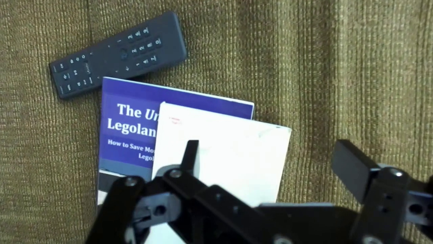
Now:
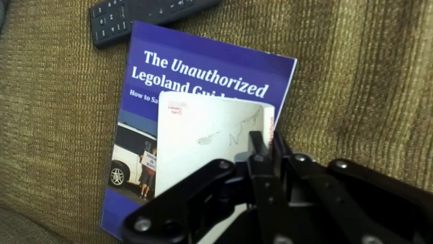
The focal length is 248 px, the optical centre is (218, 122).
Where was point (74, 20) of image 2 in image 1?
[33, 76]
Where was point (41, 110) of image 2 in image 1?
[9, 166]
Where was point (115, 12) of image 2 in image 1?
[79, 68]
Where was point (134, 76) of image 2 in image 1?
[110, 126]
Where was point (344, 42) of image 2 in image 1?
[287, 88]
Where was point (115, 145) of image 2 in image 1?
[99, 191]
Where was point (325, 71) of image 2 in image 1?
[277, 112]
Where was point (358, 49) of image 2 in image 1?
[298, 93]
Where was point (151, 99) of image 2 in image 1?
[130, 145]
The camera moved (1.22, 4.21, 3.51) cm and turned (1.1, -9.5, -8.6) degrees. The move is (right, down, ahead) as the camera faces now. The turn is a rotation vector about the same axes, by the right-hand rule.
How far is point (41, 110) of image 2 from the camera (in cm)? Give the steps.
Match in image 1: (9, 166)
Lens distortion: small
Without the rotation = (9, 166) rotated by (-1.1, 9.5, 8.6) degrees = (67, 140)
Shift in y = 140 - 110 = 30 px
Pixels from centre = 140 - 122 = 18 px
Depth = (focal length * move down - pixels from centre * move ahead) / shift = (248 * 4.21 - 18 * 3.51) / 30 = (1044.08 - 63.18) / 30 = 980.9 / 30 = 32.7 cm
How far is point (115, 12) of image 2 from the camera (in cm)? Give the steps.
Match in image 1: (79, 68)
Lens distortion: small
Without the rotation = (79, 68) rotated by (-1.1, 9.5, 8.6) degrees = (137, 61)
Shift in y = 61 - 12 = 49 px
Pixels from centre = 61 - 122 = -61 px
Depth = (focal length * move down - pixels from centre * move ahead) / shift = (248 * 4.21 - (-61) * 3.51) / 49 = (1044.08 - (-214.11)) / 49 = 1258.19 / 49 = 25.7 cm
